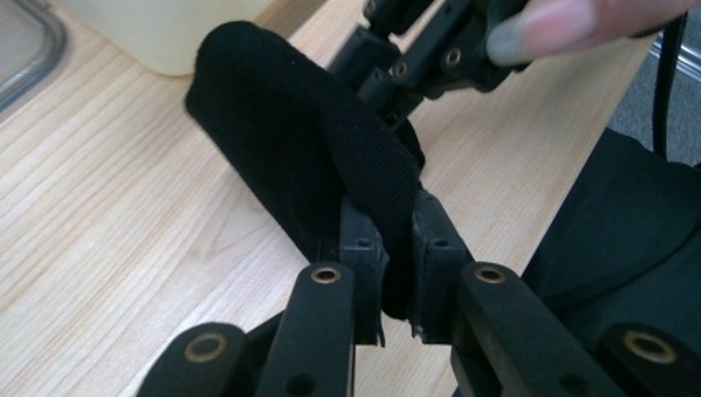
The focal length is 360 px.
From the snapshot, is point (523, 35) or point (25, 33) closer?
point (523, 35)

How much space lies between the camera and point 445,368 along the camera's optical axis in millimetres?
164

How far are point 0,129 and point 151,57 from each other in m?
0.085

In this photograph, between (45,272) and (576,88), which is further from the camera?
(576,88)

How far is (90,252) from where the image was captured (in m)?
0.172

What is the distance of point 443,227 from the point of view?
7.6cm

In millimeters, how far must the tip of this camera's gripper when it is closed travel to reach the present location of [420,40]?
63

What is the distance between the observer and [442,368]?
16.4 cm

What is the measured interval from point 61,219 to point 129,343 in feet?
0.234

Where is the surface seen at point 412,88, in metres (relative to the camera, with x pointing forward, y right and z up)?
(0.129, 0.022, 0.040)

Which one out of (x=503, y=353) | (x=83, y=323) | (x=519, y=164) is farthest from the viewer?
(x=519, y=164)

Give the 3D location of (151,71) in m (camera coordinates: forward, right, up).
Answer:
(0.202, -0.113, 0.072)

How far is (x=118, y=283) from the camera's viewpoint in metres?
0.168

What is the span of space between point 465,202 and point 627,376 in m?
0.142

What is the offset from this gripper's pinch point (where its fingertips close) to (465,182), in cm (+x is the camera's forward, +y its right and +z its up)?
(7.8, 5.2, 1.6)

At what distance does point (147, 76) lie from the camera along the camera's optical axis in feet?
0.660

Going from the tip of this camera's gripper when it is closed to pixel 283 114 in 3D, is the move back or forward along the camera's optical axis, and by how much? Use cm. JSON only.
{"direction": "back", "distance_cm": 2.1}

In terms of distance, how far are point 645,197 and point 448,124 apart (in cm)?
15.5

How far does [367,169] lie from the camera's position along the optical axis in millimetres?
84

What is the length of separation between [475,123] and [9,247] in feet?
0.804

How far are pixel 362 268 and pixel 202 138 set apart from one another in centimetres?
15.2

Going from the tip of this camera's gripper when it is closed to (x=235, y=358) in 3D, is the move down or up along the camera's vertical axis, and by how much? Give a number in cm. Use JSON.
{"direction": "down", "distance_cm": 1.6}

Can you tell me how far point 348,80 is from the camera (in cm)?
15.8

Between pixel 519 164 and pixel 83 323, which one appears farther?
pixel 519 164

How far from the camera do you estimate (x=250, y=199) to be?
18.3 centimetres

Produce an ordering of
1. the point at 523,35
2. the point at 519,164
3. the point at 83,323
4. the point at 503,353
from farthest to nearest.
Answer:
the point at 519,164
the point at 83,323
the point at 523,35
the point at 503,353

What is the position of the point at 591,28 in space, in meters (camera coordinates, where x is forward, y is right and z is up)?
(0.098, 0.066, 0.047)
